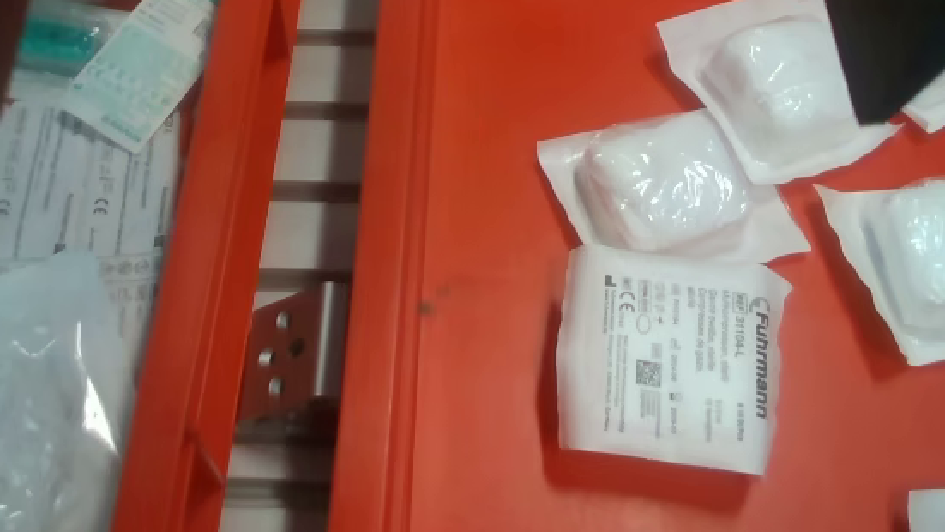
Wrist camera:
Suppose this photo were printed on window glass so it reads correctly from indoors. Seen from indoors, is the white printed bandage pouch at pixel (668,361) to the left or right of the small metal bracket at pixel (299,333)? right
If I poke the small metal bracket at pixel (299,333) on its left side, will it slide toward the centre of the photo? yes
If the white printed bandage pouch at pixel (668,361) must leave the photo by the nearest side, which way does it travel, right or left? right
